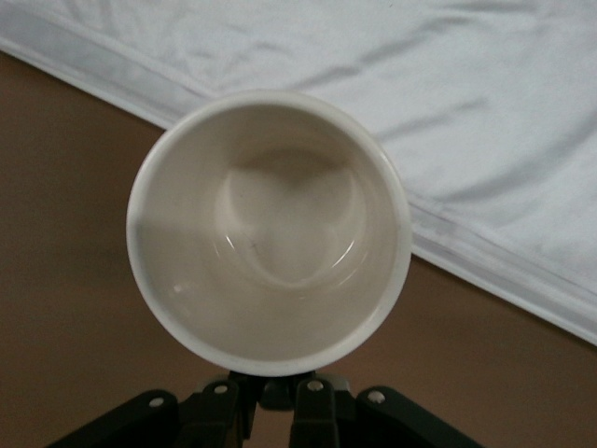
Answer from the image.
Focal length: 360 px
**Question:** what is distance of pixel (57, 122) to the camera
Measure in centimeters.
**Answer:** 32 cm.

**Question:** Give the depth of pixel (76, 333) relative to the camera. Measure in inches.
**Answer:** 13 in.

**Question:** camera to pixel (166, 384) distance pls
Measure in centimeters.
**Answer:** 33 cm.

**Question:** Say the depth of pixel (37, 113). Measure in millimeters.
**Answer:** 319 mm.

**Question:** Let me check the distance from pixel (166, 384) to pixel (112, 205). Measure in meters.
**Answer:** 0.17 m.

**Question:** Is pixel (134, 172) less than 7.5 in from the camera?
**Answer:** Nope.

